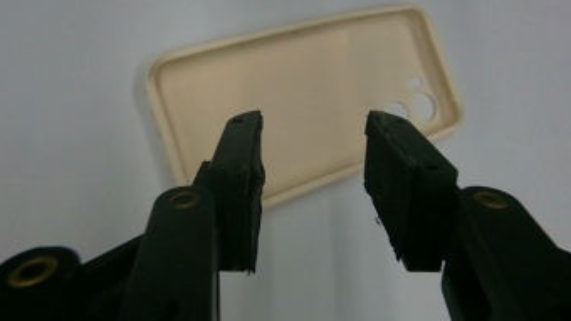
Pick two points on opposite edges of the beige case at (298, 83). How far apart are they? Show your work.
Physical size ≈ 8.4 cm
Endpoints: (281, 29), (329, 180)
Size in the image = √((329 − 281)² + (180 − 29)²) = 158 px
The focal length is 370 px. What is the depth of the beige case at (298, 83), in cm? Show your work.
Depth = focal length × physical size / size in the image = 370 × 8.4 / 158 = 19.7 cm
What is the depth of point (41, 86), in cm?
15.4
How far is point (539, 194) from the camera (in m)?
0.24
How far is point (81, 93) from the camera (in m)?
0.16
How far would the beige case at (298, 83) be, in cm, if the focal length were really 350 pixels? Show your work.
Depth = focal length × physical size / size in the image = 350 × 8.4 / 158 = 18.6 cm
